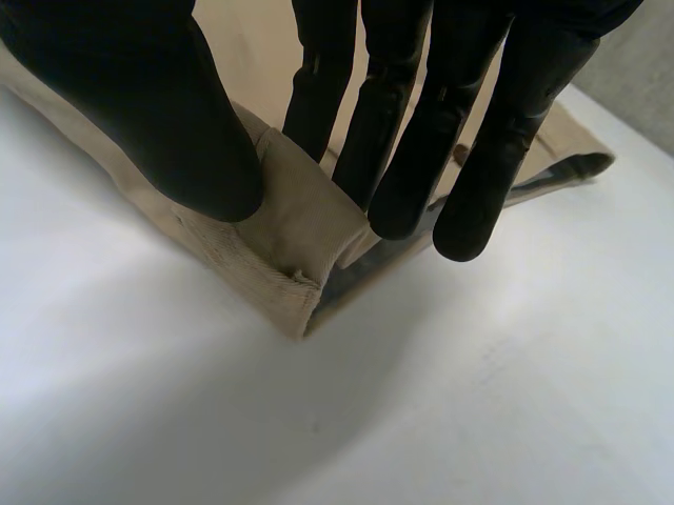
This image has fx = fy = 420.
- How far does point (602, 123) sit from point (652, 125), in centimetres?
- 9.9 cm
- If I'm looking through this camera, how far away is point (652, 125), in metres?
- 0.558 m
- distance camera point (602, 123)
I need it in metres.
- 0.522 m
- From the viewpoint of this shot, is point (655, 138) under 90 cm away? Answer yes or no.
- Yes
